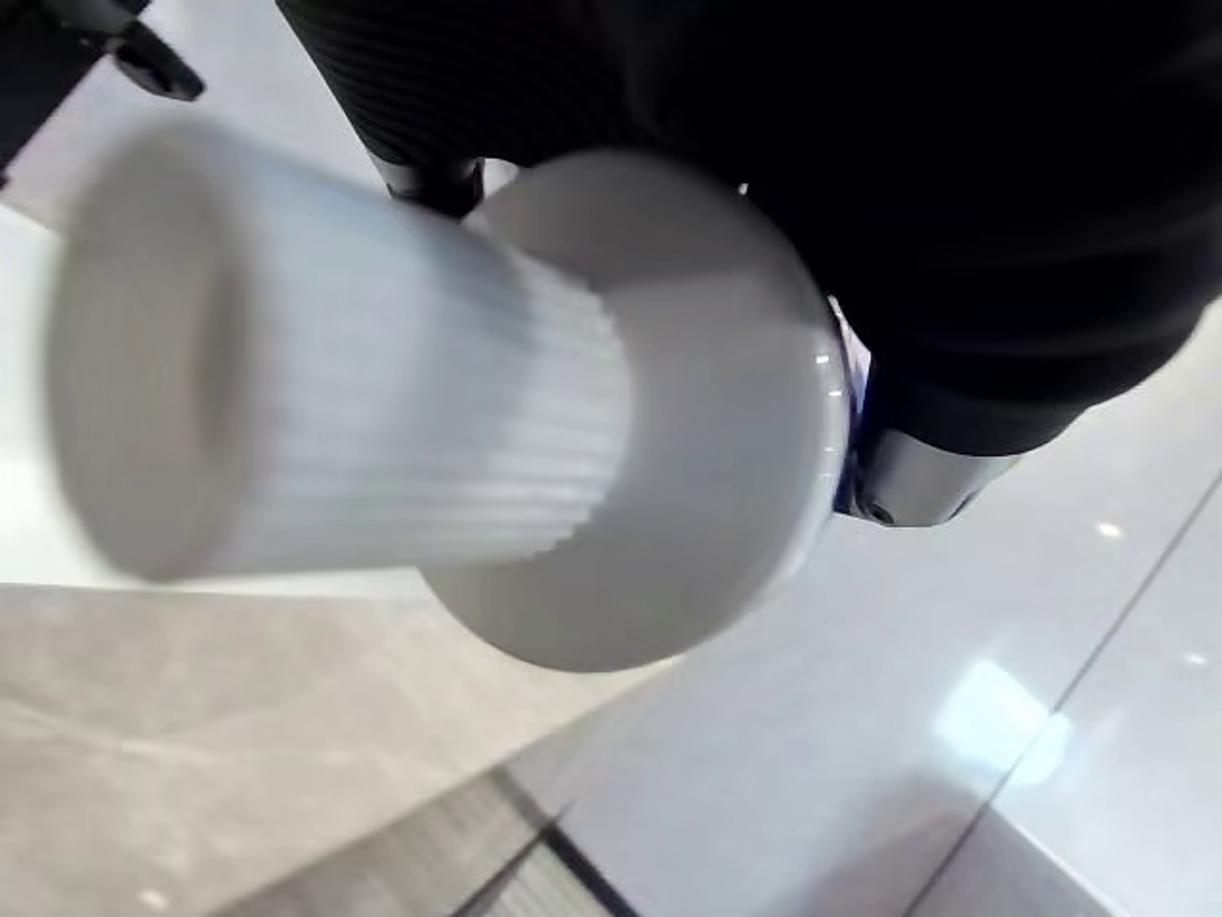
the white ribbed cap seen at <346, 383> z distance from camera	5cm
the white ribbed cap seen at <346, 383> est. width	4cm
